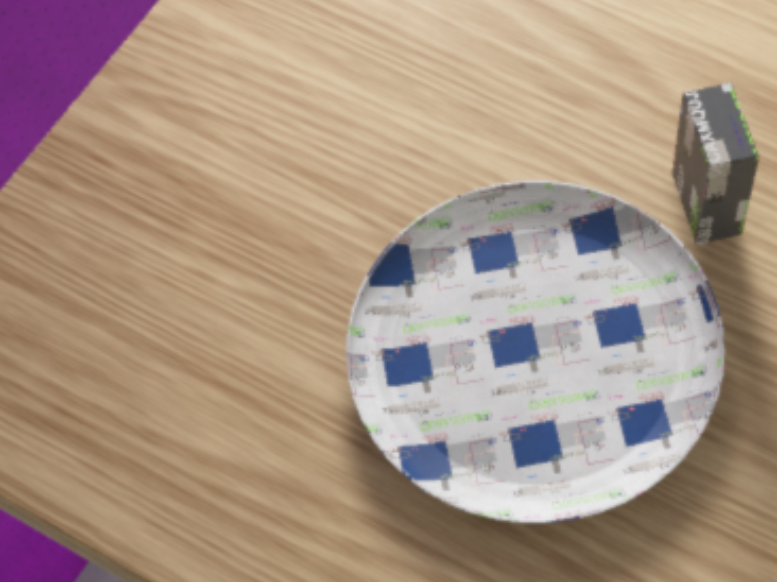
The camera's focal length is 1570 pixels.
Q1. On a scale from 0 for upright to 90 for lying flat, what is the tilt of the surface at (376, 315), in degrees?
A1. About 68°.

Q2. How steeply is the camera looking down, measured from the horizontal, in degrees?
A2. About 62°.

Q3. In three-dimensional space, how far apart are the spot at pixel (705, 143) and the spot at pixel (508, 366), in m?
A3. About 0.143 m.

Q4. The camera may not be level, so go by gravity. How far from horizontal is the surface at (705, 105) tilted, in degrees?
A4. About 0°.

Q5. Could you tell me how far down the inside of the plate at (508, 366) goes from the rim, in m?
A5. About 0.011 m.

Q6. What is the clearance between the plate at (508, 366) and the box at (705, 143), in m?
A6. About 0.011 m.

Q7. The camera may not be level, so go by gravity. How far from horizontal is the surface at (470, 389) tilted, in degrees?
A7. About 0°.

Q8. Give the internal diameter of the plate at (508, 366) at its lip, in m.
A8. About 0.179 m.

